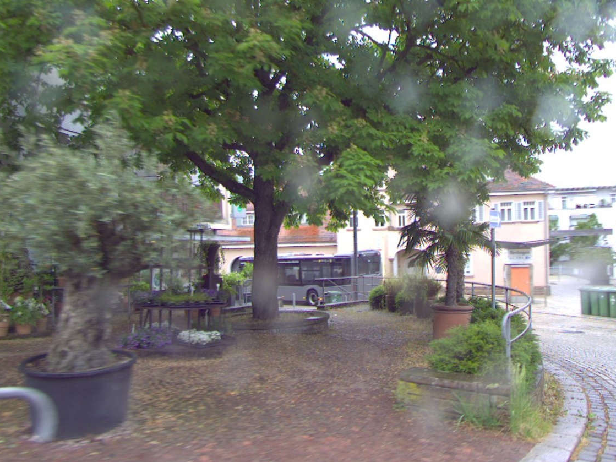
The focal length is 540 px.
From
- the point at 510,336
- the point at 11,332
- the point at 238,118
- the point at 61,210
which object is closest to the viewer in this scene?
the point at 61,210

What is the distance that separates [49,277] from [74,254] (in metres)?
7.41

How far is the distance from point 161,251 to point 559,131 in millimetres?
6588

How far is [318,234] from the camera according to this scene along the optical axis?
45268 millimetres

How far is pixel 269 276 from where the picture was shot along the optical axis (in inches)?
429

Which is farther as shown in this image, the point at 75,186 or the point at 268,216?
the point at 268,216

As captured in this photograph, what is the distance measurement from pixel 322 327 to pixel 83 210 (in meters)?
6.48

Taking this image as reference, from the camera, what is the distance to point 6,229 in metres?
4.13

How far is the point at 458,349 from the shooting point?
590 centimetres

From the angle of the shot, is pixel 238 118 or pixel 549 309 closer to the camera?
pixel 238 118

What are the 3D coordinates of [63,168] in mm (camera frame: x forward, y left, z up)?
(4483, 1983, 478)

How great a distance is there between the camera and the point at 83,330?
4.62 metres

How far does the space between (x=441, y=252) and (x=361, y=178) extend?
17.4ft

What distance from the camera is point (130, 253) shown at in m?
4.64

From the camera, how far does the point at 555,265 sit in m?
63.8

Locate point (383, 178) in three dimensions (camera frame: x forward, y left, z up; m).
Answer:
(14.88, -2.09, 1.38)

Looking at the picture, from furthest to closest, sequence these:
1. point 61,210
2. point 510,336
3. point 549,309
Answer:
point 549,309
point 510,336
point 61,210

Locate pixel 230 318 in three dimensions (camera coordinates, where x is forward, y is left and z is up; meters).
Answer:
(10.01, 1.43, -1.55)

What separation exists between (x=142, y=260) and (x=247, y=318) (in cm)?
493

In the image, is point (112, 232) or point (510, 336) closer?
point (112, 232)

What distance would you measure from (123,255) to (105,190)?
63 cm

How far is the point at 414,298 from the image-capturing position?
13.9 meters

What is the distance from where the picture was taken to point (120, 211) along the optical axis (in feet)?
16.3
